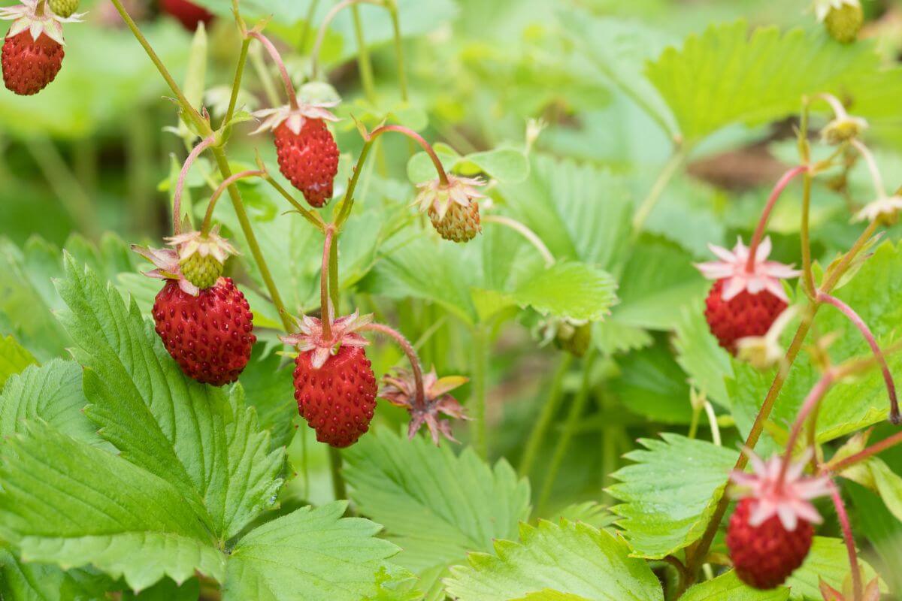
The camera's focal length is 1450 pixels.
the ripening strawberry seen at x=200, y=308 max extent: 0.020 m.
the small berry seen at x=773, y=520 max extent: 0.014 m.
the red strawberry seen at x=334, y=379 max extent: 0.017 m.
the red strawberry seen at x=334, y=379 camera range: 0.192 m.
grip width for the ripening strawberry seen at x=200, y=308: 0.012 m.
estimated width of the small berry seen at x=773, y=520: 0.009 m.
